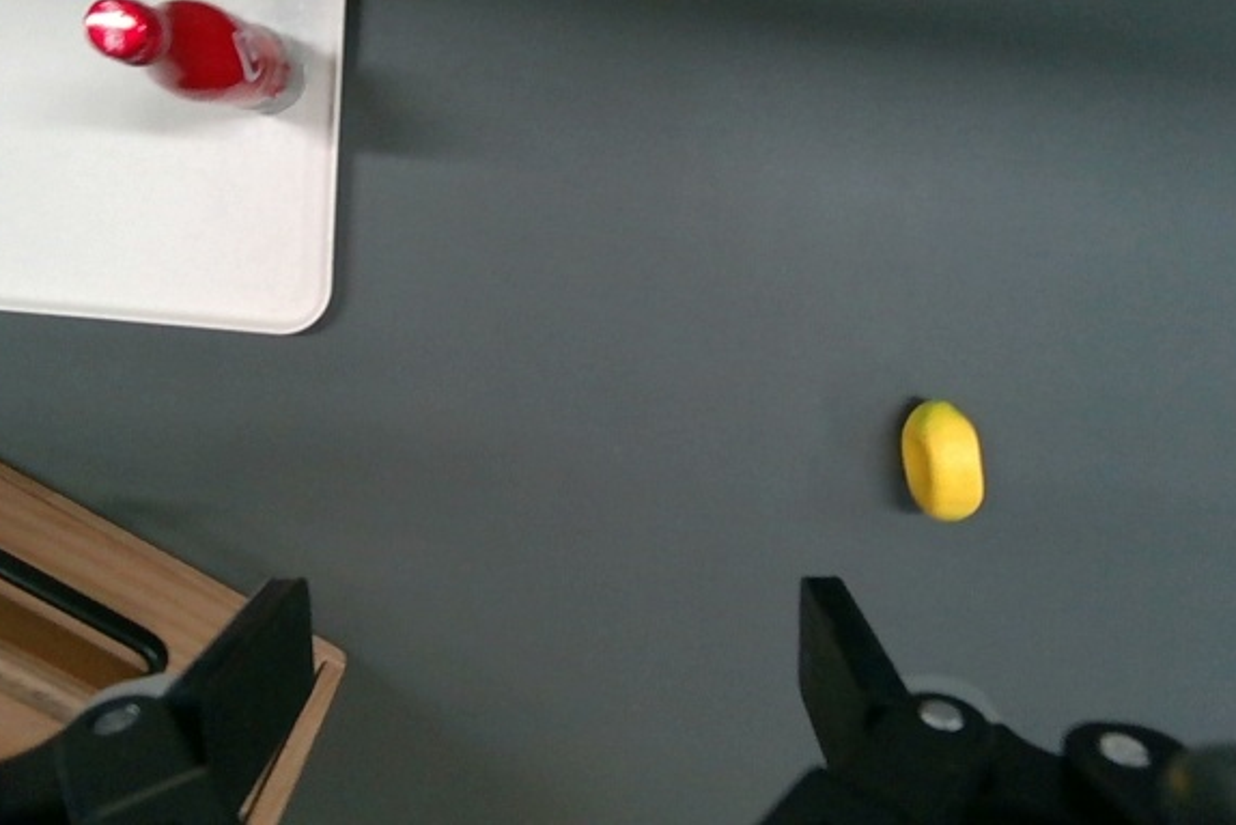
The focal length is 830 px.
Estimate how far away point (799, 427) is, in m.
0.60
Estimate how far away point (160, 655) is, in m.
0.47
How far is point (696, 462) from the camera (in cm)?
60.4
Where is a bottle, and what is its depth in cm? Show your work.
Position in the image: (197, 50)
Opposite edges: (175, 93), (213, 6)
Span in pixels = √((213 - 175)² + (93 - 6)²) = 95 px
True span ≈ 4.8 cm
Depth = focal length · true span / span in pixels = 830 · 4.8 / 95 = 41.9 cm
